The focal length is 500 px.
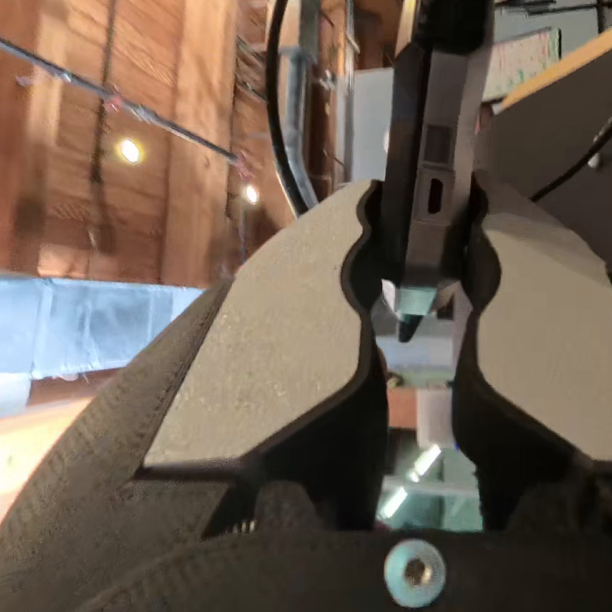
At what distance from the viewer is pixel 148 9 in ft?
10.905

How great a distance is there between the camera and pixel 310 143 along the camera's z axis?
4.492m

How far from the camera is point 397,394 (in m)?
2.824

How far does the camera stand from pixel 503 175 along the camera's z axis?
0.487 m

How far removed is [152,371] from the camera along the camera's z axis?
0.084 metres

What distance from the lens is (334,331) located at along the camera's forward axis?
8.3 cm

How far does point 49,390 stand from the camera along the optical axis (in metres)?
2.792

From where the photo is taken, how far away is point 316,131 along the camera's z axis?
451.9cm
